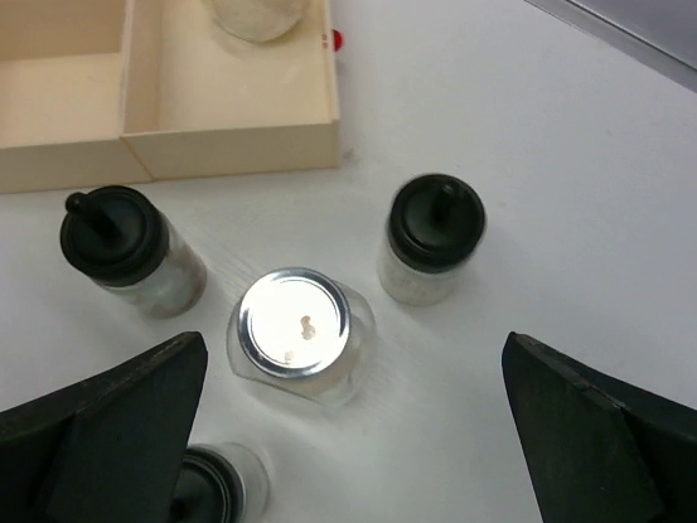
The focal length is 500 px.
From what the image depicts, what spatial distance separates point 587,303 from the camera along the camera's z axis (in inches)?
16.13

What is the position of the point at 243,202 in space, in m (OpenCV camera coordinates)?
(-0.092, -0.052, 0.438)

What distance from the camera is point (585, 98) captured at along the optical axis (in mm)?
481

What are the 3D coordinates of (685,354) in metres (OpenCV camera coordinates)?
(0.273, 0.076, 0.395)

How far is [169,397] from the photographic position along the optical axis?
121 millimetres

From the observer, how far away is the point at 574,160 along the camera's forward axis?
1.498 feet

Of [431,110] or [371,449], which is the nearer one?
[371,449]

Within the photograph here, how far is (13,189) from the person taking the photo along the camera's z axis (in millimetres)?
427

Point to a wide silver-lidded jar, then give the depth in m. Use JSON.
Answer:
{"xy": [294, 332], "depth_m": 0.298}

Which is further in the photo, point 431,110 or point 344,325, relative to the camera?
point 431,110

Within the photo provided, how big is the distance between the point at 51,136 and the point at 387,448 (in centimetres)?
40.4

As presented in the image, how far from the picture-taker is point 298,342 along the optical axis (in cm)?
29.6

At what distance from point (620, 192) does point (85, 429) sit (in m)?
0.474

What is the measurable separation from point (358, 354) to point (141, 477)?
29.4 centimetres

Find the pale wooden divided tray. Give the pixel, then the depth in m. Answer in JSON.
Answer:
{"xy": [231, 143], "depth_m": 0.397}

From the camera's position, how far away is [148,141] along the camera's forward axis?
38.4 cm

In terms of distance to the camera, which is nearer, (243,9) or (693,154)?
(693,154)

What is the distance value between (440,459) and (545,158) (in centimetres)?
28.3

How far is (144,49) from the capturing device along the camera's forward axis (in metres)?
0.448

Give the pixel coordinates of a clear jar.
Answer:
(256,3)
